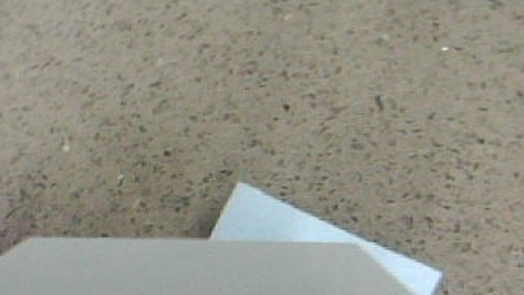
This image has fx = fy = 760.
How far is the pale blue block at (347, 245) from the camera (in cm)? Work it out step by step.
Physical size ≈ 5.9 cm
Endpoints: (223, 210), (439, 272)
Size in the image = √((439 − 223)² + (272 − 210)²) = 225 px
Distance from the camera = focal length × physical size ÷ size in the image = 760 × 5.9 ÷ 225 = 19.9 cm
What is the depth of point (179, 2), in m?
0.290
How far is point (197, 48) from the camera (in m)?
0.285
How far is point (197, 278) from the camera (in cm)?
10.0
